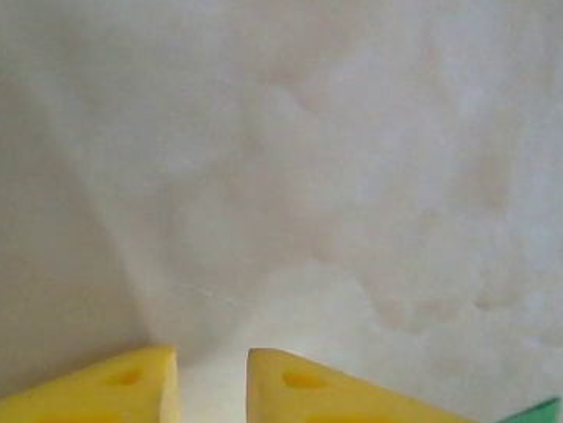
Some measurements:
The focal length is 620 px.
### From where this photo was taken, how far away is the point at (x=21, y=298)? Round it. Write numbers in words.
eight centimetres

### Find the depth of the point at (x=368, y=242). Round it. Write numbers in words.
twelve centimetres

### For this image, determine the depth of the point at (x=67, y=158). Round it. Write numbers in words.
eight centimetres

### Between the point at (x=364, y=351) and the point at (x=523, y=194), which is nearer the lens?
the point at (x=364, y=351)

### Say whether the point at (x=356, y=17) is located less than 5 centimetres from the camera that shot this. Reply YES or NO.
NO

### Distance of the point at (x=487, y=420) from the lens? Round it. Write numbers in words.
seventeen centimetres

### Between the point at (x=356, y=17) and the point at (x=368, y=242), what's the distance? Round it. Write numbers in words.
four centimetres

